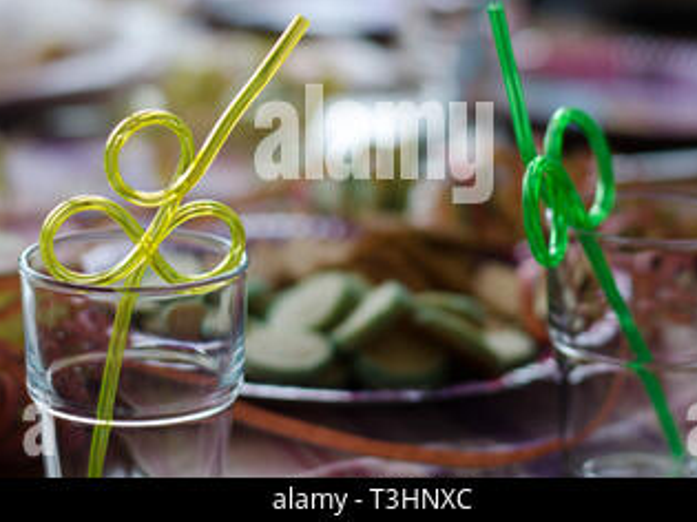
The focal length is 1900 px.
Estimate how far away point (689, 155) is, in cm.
112.0
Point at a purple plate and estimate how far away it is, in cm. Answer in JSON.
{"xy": [669, 87], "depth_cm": 132.9}
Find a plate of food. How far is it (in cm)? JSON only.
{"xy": [379, 312], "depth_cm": 77.2}
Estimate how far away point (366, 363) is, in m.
0.766
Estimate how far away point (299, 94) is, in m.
1.173
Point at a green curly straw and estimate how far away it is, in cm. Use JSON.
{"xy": [574, 211], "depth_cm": 68.0}
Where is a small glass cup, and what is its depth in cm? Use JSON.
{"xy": [673, 324], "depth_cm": 72.0}
